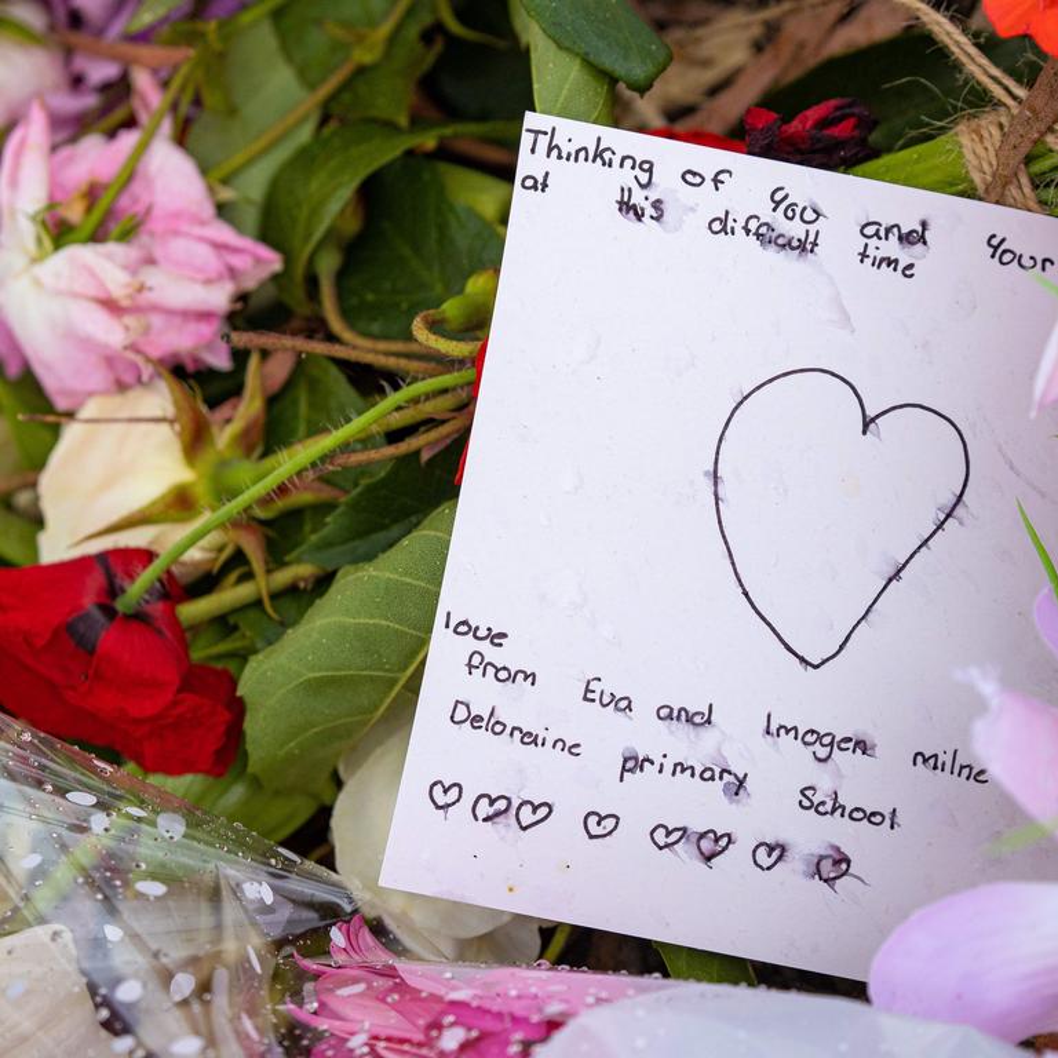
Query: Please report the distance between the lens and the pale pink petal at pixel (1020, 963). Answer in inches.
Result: 10.4 in
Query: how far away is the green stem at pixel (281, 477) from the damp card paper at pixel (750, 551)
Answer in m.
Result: 0.080 m
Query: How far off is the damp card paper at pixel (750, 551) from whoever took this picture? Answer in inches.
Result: 13.1 in
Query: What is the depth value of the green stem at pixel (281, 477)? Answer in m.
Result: 0.343 m
